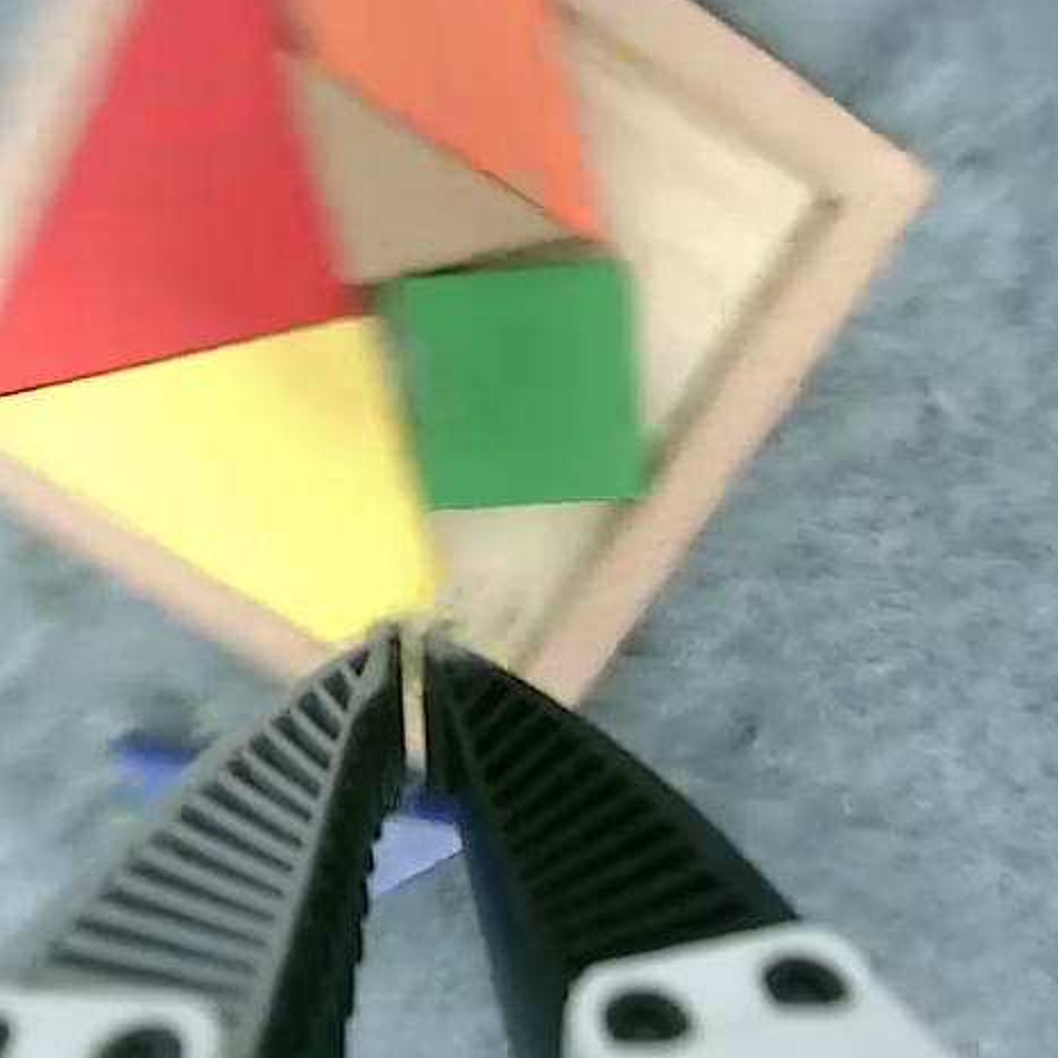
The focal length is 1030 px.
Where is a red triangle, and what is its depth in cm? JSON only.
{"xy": [155, 218], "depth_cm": 14.0}
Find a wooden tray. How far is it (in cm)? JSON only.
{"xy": [843, 191], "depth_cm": 13.5}
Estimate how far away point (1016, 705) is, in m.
0.17
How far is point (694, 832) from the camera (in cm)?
9.3
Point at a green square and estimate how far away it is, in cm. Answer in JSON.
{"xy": [519, 377], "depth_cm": 14.4}
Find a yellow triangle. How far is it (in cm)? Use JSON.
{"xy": [245, 476], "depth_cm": 15.0}
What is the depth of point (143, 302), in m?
0.14
